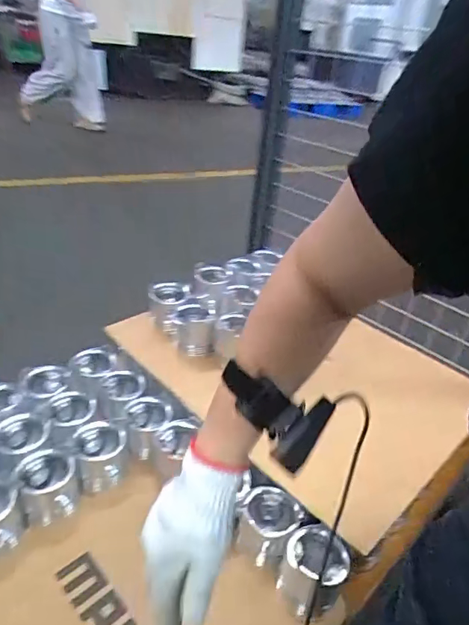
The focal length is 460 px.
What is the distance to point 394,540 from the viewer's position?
69.8 cm

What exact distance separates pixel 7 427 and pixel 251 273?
59.4cm

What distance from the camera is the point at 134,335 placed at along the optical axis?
958 millimetres

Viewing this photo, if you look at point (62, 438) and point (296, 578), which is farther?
point (62, 438)

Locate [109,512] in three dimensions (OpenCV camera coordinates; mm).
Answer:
(-200, 319, 738)

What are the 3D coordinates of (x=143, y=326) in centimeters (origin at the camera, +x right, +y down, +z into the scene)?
(-19.0, 2.9, 96.6)

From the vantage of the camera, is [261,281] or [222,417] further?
[261,281]

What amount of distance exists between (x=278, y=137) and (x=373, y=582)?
2.903 feet

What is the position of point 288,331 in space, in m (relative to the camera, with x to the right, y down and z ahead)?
(0.042, 0.015, 0.355)

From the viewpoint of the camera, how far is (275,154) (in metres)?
1.087

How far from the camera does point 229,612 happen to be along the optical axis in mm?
623

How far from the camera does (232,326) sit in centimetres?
92.1

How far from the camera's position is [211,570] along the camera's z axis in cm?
36.8

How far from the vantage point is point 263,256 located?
3.726 feet

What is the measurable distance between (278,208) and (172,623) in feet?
3.228

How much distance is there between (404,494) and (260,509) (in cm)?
21.3

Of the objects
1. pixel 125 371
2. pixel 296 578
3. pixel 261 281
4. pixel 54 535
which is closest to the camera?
pixel 296 578

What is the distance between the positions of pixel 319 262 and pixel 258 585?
53.2cm

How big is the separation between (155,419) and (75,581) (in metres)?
0.271

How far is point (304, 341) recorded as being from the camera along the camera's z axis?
36.1 cm

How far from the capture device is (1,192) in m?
2.053

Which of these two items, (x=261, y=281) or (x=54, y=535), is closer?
(x=54, y=535)

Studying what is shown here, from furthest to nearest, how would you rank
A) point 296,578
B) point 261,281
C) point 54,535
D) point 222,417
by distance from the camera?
1. point 261,281
2. point 54,535
3. point 296,578
4. point 222,417
